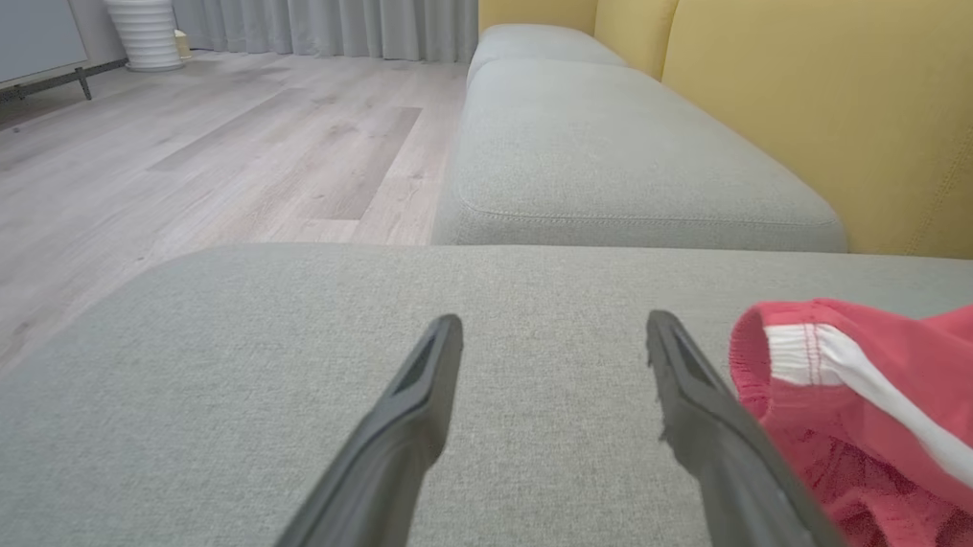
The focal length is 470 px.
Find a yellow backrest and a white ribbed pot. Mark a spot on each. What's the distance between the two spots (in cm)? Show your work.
Yellow backrest: pixel (937, 73), depth ≈ 54.9 cm
White ribbed pot: pixel (144, 20), depth ≈ 244.0 cm
Offset in the image plane ≈ 294.8 cm
Depth offset = 244.0 - 54.9 = 189.1 cm
Total distance = sqrt(offset in the image plane^2 + depth offset^2) = sqrt(294.8^2 + 189.1^2) = 350.2 cm
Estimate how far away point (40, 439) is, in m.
0.222
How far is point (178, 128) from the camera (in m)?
1.740
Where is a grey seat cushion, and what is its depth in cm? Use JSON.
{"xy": [131, 461], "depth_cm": 21.3}
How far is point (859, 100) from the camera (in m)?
0.670
